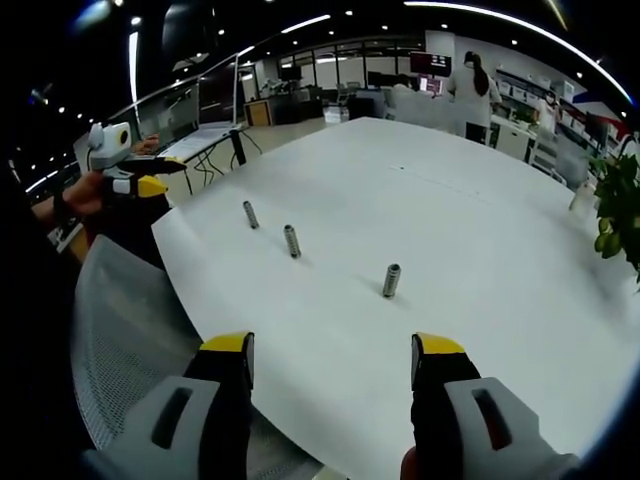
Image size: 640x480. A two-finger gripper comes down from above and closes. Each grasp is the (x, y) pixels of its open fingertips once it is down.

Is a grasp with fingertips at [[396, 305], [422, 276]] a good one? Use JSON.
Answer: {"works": false, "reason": "misses"}

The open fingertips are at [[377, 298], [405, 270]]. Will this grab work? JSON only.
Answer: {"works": true}

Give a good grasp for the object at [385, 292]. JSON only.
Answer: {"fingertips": [[379, 288], [401, 276]]}

